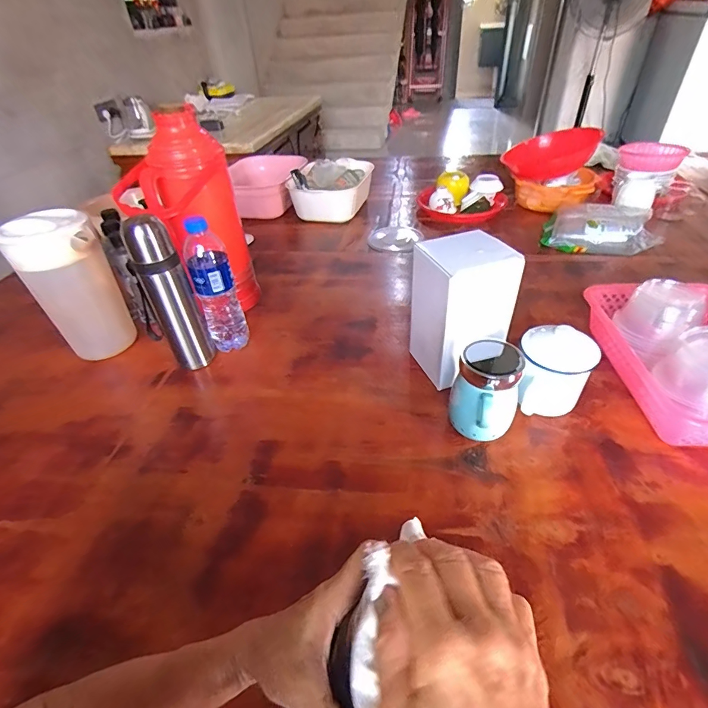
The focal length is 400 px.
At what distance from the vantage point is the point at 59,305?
67.3cm

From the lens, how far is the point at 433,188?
122.8 centimetres

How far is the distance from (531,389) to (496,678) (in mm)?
409

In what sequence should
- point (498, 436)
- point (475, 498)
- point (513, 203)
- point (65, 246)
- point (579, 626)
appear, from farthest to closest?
point (513, 203), point (65, 246), point (498, 436), point (475, 498), point (579, 626)

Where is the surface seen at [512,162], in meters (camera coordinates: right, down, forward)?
(0.450, -0.545, 1.147)

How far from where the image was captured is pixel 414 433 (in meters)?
0.557

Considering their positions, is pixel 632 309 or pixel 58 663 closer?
pixel 58 663

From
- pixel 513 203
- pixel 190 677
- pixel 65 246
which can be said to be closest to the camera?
pixel 190 677

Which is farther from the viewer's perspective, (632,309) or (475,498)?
(632,309)

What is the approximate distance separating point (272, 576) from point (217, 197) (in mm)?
585

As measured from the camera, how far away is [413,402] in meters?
0.602

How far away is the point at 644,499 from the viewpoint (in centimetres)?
46.6

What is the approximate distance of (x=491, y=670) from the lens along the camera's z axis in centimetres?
17.7

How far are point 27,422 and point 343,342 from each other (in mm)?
512

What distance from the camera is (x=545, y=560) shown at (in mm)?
422

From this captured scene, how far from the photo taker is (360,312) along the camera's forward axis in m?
0.797

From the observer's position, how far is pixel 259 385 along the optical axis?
65.4cm

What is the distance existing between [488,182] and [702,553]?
1029 mm

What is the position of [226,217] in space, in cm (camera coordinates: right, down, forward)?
(-22.9, -24.5, 72.3)

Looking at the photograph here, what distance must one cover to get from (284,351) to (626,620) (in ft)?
1.878

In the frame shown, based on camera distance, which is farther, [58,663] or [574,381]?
[574,381]

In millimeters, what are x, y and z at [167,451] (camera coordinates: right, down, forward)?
(-261, 136, 565)

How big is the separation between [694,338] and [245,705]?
0.644 metres
